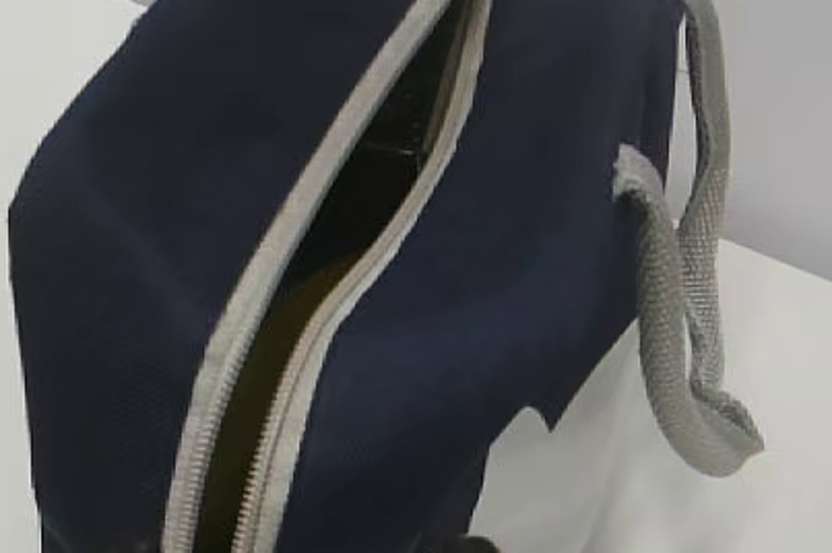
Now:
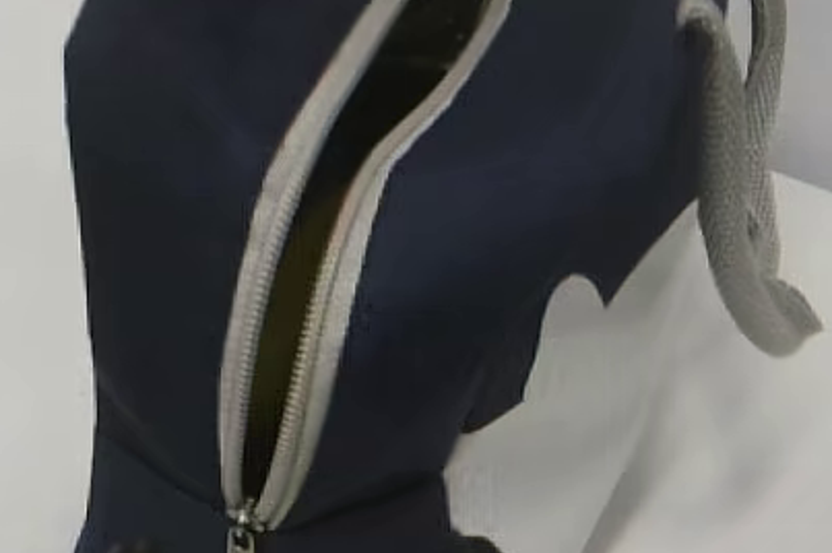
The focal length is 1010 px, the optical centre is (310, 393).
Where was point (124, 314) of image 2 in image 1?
[68, 465]
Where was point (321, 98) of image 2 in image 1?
[264, 257]
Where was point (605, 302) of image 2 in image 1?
[550, 427]
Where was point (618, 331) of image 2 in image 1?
[564, 448]
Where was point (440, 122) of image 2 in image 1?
[383, 280]
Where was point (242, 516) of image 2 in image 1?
out of view
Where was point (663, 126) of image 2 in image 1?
[599, 293]
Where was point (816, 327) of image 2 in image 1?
[757, 447]
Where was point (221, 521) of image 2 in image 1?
out of view
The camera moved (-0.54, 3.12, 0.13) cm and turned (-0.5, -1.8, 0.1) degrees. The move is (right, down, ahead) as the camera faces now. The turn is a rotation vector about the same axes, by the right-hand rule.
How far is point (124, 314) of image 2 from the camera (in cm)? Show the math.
Match in image 1: (68, 465)
Lens distortion: small
Corrected for the turn = (68, 465) rotated by (0.5, 1.8, -0.1) degrees = (102, 456)
Parallax in y = 456 - 314 = 142 px
Pixels from centre = 456 - 393 = 63 px
Depth = (focal length * move down - pixels from centre * move ahead) / parallax = (1010 * 3.12 - 63 * 0.13) / 142 = (3151.2 - 8.19) / 142 = 3143.01 / 142 = 22.1 cm
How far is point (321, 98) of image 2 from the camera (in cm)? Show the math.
Match in image 1: (264, 257)
Lens distortion: small
Corrected for the turn = (264, 257) rotated by (0.5, 1.8, -0.1) degrees = (295, 248)
Parallax in y = 248 - 98 = 150 px
Pixels from centre = 248 - 393 = -145 px
Depth = (focal length * move down - pixels from centre * move ahead) / parallax = (1010 * 3.12 - (-145) * 0.13) / 150 = (3151.2 - (-18.85)) / 150 = 3170.05 / 150 = 21.1 cm
